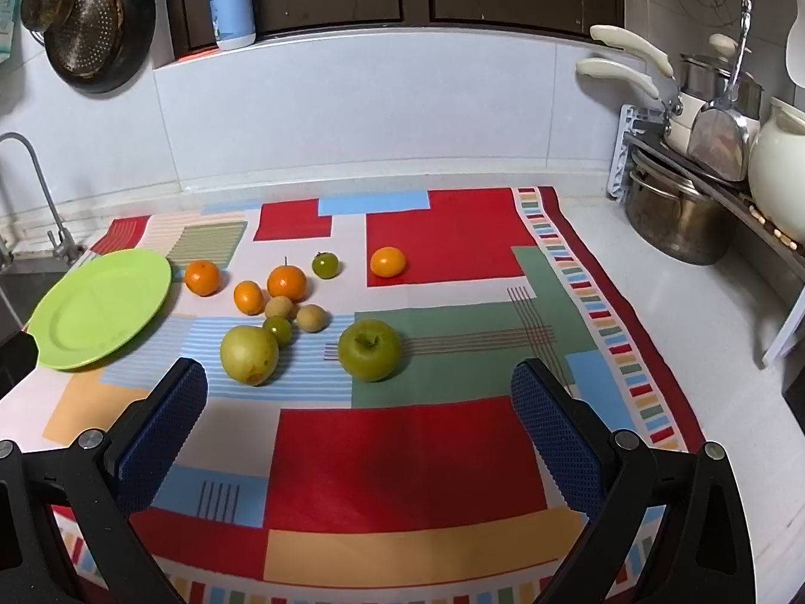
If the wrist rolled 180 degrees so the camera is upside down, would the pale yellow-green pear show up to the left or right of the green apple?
right
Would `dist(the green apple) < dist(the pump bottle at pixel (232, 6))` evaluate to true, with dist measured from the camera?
yes
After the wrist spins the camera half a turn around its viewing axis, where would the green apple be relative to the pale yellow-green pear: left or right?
left
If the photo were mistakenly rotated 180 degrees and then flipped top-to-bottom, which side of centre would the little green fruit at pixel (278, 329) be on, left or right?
right
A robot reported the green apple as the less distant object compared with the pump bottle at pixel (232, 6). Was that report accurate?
yes
